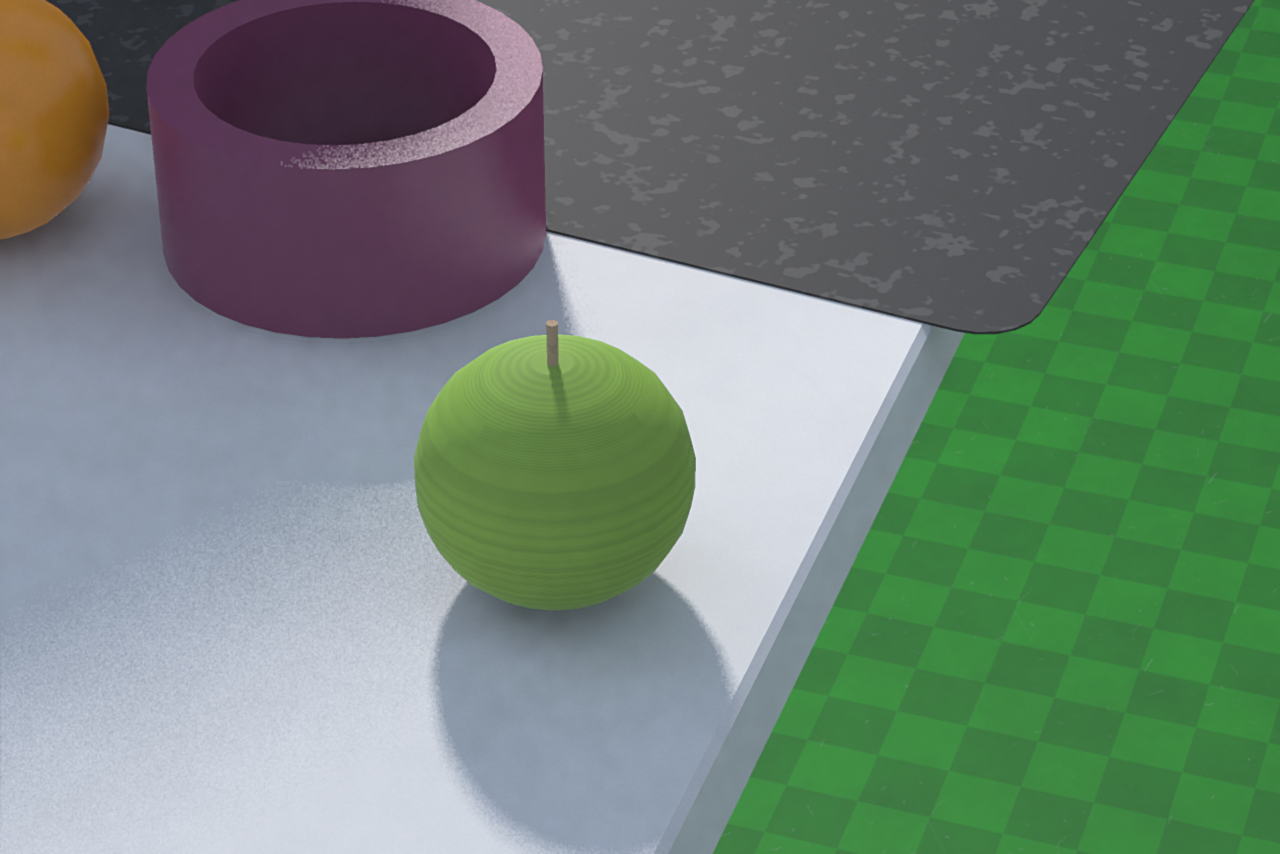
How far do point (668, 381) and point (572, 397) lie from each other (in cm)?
10.6

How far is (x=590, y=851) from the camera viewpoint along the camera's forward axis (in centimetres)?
63.4

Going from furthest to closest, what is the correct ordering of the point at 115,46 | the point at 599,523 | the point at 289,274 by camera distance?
the point at 115,46
the point at 289,274
the point at 599,523

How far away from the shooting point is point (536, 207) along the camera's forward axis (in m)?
0.808

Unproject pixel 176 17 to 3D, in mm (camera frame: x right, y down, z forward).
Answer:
(-135, -119, 929)

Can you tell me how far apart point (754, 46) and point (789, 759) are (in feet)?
3.429

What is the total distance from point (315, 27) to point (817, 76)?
0.150 meters

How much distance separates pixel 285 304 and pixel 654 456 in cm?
14.8

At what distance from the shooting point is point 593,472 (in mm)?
663

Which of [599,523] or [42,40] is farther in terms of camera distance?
[42,40]

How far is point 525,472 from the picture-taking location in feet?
2.173

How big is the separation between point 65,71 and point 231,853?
9.78 inches

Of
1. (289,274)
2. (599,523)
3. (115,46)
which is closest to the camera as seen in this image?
(599,523)

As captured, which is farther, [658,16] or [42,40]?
[658,16]

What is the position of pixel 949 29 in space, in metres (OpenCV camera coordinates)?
(0.090, -0.115, 0.922)

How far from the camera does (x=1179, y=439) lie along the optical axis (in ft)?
7.177

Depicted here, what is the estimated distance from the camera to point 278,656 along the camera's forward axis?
0.685 meters

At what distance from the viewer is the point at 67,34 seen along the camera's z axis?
2.648 ft

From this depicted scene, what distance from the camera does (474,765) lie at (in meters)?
0.655

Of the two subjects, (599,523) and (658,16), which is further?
(658,16)

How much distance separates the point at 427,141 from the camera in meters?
0.771

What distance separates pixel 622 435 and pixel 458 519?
0.039m

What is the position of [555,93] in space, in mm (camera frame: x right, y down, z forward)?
(-24, -93, 890)
